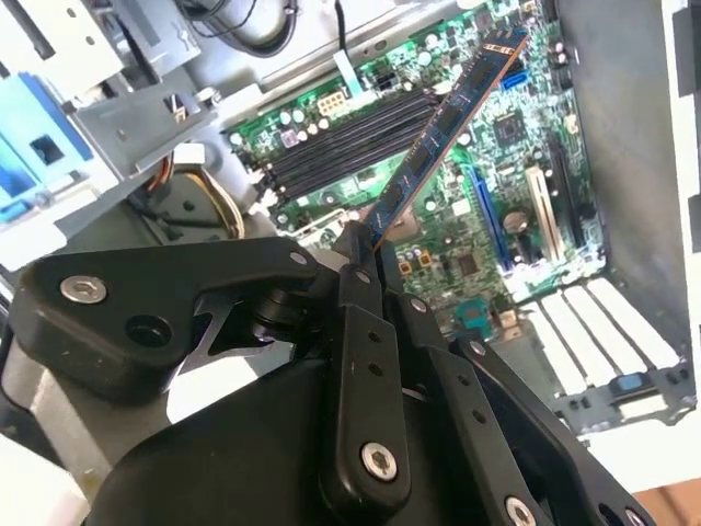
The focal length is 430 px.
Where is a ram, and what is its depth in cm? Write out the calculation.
Pixel: (437, 136)
Opposite edges: (370, 227), (515, 29)
Apparent size = √((515 − 370)² + (227 − 29)²) = 245 px
True size ≈ 8.0 cm
Distance from the camera = focal length × true size / apparent size = 430 × 8.0 / 245 = 14.0 cm
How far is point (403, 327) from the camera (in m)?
0.11
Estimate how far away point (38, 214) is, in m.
0.20
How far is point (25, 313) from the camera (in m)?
0.06
